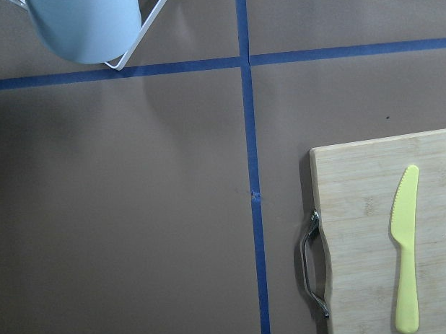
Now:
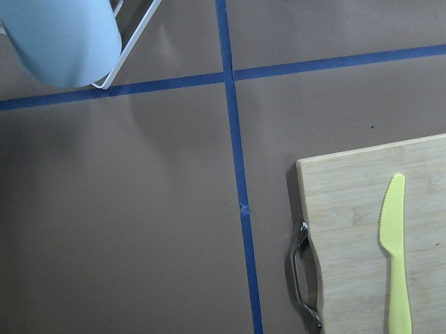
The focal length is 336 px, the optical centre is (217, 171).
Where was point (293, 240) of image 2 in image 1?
[303, 229]
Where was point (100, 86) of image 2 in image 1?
[114, 66]
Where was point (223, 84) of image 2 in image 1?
[239, 68]
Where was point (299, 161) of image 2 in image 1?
[313, 149]
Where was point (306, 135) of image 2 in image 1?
[321, 124]
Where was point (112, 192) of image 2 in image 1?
[123, 175]
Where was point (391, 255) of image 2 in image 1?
[401, 247]
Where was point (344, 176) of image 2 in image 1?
[358, 166]
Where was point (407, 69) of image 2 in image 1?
[425, 60]
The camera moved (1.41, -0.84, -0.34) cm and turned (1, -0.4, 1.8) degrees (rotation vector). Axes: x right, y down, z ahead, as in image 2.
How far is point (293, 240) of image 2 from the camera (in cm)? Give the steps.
Same point in image 1: (303, 229)
Lens distortion: small
With the camera's turn undone = (303, 229) rotated by (-1, 0.4, -1.8) degrees = (308, 232)
Disparity in x = 308 - 293 = 15 px
Pixels from centre = 308 - 217 = 91 px
Depth = (focal length * move right - pixels from centre * move ahead) / disparity = (336 * 1.41 - 91 * (-0.34)) / 15 = (473.76 - (-30.94)) / 15 = 504.7 / 15 = 33.6 cm
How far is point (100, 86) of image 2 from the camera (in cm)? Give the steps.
Same point in image 1: (114, 66)
Lens distortion: small
With the camera's turn undone = (114, 66) rotated by (-1, 0.4, -1.8) degrees = (114, 76)
Disparity in x = 114 - 100 = 14 px
Pixels from centre = 114 - 217 = -103 px
Depth = (focal length * move right - pixels from centre * move ahead) / disparity = (336 * 1.41 - (-103) * (-0.34)) / 14 = (473.76 - 35.02) / 14 = 438.74 / 14 = 31.3 cm
